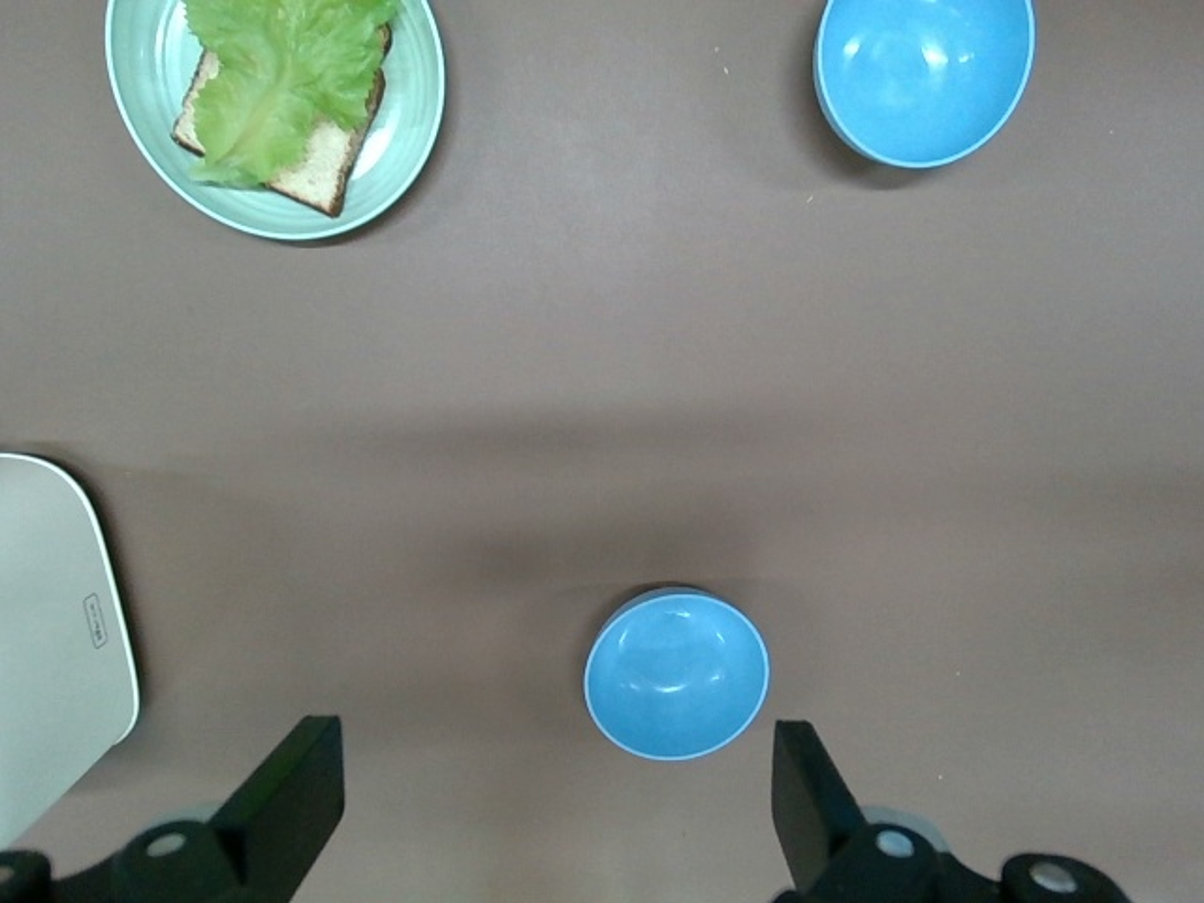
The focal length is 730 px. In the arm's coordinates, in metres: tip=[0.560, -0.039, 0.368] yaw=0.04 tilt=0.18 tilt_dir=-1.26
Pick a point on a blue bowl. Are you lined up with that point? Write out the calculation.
Blue bowl: at (680, 663)
Spot straight below the gripper: (566, 410)
Gap right in the picture ≈ 0.081 m
Gap up in the picture ≈ -0.198 m
Picture right, in the arm's axes = (cos(yaw), sin(yaw)) = (cos(0.04), sin(0.04)) = (0.999, 0.040)
Picture up, in the arm's axes = (-sin(yaw), cos(yaw)) = (-0.040, 0.999)
Move = gap right × picture right + gap up × picture up = 0.081 × (0.999, 0.040) + (-0.198) × (-0.040, 0.999) = (0.089, -0.195) m
Target = tip + move = (0.560, -0.039) + (0.089, -0.195) = (0.649, -0.234) m
Length of the move = √(0.089² + (-0.195)²) = 0.214 m
Lined up (within 0.02 m)? 0.214 ≥ 0.02, so no
